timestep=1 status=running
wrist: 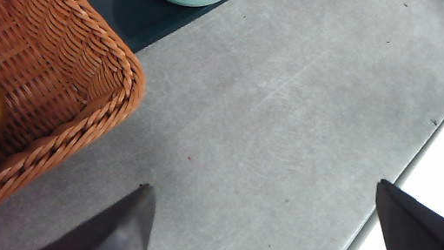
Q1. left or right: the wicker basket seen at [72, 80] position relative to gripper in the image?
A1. Left

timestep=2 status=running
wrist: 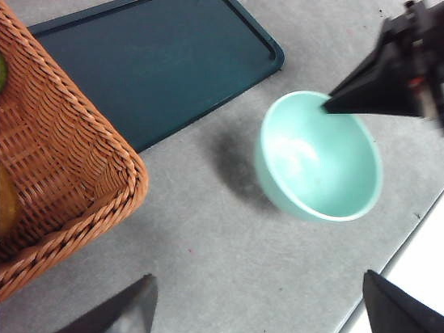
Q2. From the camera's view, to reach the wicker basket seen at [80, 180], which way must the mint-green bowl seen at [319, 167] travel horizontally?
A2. Left

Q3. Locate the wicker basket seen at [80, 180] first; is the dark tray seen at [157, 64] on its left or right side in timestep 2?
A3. Right

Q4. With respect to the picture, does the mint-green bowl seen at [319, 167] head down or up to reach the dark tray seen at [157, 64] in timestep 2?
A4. Up

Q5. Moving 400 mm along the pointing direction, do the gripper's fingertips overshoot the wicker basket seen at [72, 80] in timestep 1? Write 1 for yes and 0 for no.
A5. 1

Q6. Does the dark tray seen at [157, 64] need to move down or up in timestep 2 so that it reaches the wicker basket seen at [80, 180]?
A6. Down

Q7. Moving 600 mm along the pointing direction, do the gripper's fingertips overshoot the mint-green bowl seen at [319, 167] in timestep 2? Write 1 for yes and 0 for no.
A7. 1

